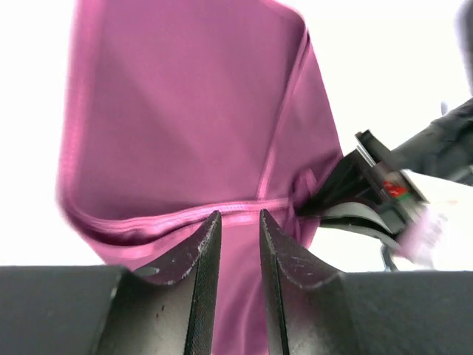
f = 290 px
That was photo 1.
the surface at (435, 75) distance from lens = 56.3 centimetres
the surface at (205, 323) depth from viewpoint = 9.1 centimetres
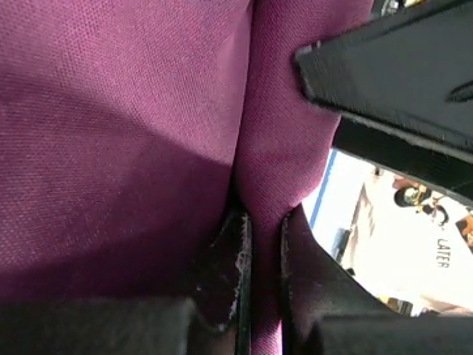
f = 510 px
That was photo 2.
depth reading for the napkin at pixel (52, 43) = 7.0 centimetres
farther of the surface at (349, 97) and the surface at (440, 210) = the surface at (440, 210)
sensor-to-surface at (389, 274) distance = 108.6 centimetres
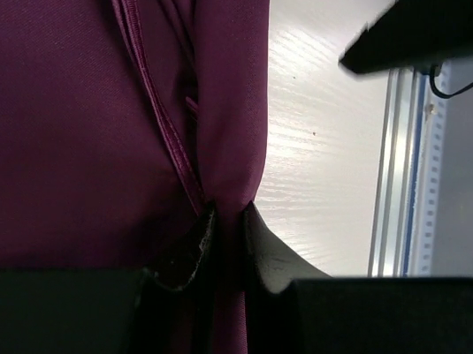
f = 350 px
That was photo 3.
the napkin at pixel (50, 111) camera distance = 10.6 centimetres
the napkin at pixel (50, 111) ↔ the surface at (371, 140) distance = 21.8 centimetres
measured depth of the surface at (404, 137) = 29.2 centimetres
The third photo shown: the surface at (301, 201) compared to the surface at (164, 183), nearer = the surface at (164, 183)
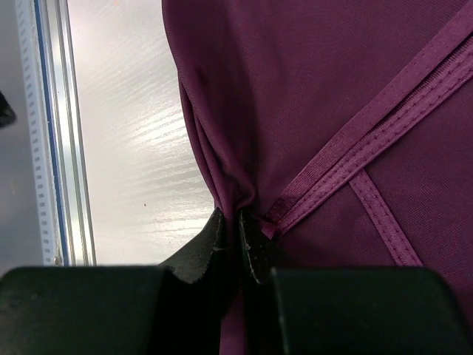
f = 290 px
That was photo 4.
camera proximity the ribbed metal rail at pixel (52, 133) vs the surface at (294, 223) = the surface at (294, 223)
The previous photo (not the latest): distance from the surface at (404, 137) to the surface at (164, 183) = 23.4 centimetres
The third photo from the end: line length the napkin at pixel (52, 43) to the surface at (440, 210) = 111.2 centimetres
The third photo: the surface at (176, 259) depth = 9.0 centimetres
